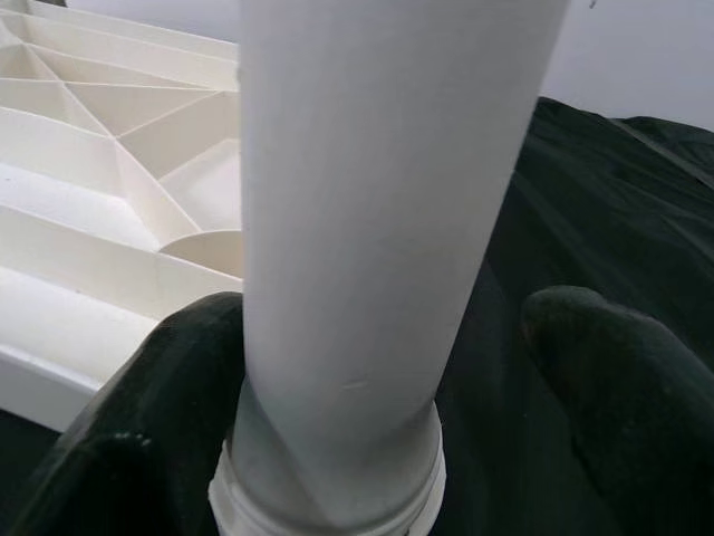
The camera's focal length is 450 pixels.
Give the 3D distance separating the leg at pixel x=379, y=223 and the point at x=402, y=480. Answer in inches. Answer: 2.3 in
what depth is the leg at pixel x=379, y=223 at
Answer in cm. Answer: 5.4 cm
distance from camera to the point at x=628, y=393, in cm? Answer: 6.6 cm
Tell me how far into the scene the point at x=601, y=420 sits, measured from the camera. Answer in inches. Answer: 2.8 in
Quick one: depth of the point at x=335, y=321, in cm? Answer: 6.1 cm
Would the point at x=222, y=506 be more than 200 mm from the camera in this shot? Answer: no
